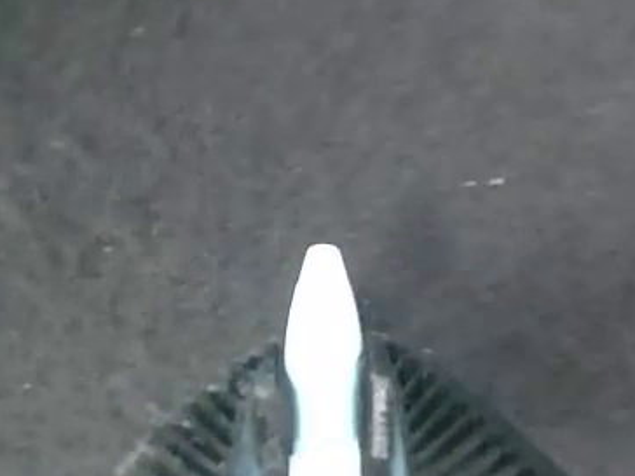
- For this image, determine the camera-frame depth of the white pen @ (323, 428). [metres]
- 0.129 m
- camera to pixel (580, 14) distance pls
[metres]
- 0.122 m
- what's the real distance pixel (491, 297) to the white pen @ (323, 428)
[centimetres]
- 3.8 cm
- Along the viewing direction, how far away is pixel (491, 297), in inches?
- 5.5 in
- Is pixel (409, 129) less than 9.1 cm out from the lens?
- no
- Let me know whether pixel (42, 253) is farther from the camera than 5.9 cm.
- yes
